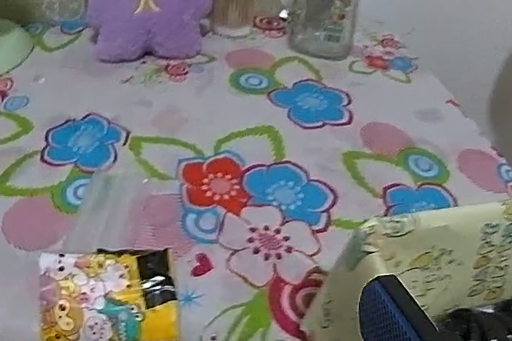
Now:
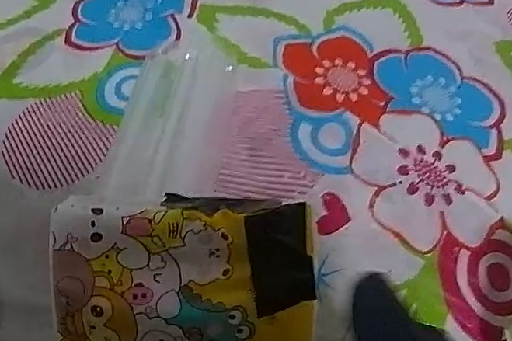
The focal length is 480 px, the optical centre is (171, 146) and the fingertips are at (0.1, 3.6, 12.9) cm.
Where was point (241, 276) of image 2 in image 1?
[136, 287]
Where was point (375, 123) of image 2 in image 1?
[237, 213]
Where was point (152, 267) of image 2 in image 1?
[90, 284]
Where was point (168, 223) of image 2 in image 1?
[97, 261]
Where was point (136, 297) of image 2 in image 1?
[82, 299]
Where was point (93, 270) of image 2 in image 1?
[60, 286]
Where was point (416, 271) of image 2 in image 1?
[252, 296]
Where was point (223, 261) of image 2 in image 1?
[126, 280]
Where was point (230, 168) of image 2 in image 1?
[140, 240]
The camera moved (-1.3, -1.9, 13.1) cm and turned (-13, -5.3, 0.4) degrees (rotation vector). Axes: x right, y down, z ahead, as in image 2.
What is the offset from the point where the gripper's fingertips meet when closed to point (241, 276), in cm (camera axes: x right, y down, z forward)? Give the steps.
In image 1: (136, 287)
Lens distortion: small
Without the rotation = (136, 287) rotated by (13, 5.3, -0.4) degrees = (182, 174)
Shift in y = 174 - 276 = -102 px
Pixels from centre = 174 - 146 = 28 px
Depth = (focal length * move down - pixels from centre * move ahead) / shift = (480 * (-1.9) - 28 * 13.1) / (-102) = (-912 - 366.8) / (-102) = -1278.8 / (-102) = 12.5 cm
Right of the camera = (x - centre x) * depth / focal length = (241 - 171) * 12.5 / 480 = 1.8 cm
Down from the camera = (y - centre y) * depth / focal length = (276 - 146) * 12.5 / 480 = 3.4 cm
Offset = (right, down, depth) - fingertips = (1.8, 3.4, 12.5) - (0.1, 3.6, 12.9) = (1.7, -0.2, -0.4) cm
Between the fingers? yes
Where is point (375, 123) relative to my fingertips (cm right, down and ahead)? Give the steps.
In image 1: (237, 213)
Lens distortion: too large to triangulate
Estimated depth ~ 20.1 cm
Right of the camera ~ 9.1 cm
Down from the camera ~ -1.0 cm
Offset = (right, down, depth) - fingertips = (9.1, -1.0, 20.1) - (0.1, 3.6, 12.9) = (9.0, -4.6, 7.2) cm
Between the fingers? no
